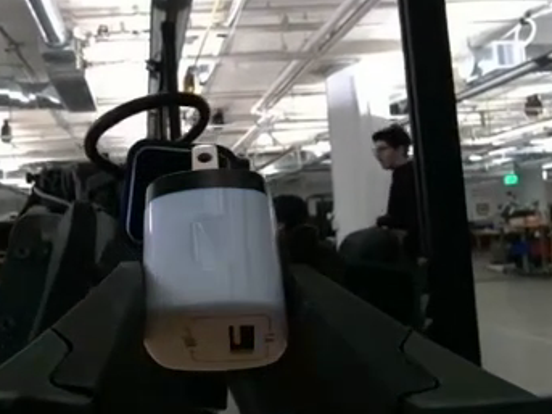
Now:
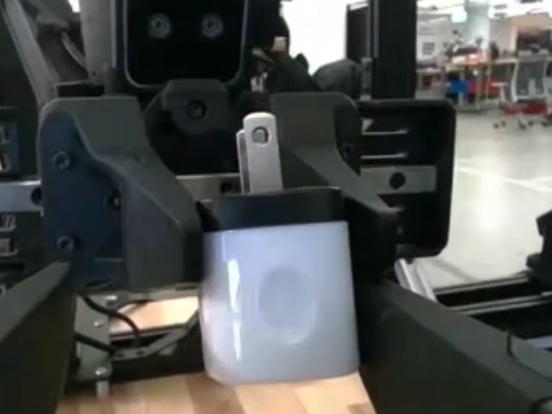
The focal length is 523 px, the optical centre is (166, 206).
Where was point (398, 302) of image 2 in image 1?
on the gripper
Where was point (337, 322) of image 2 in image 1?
moved
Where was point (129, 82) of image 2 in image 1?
moved
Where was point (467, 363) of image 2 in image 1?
on the gripper
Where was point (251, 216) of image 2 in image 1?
moved
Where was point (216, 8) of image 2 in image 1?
moved
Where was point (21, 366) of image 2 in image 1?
on the gripper
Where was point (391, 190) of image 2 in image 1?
out of view
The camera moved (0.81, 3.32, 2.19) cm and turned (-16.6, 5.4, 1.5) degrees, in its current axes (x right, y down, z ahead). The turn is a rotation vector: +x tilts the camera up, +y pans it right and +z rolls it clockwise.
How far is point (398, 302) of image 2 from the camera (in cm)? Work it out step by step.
Same point in image 1: it moves with the camera, so can't triangulate
Depth ≈ 8.7 cm
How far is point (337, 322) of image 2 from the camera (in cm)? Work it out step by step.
Same point in image 1: it moved, so can't triangulate
Depth ≈ 9.8 cm
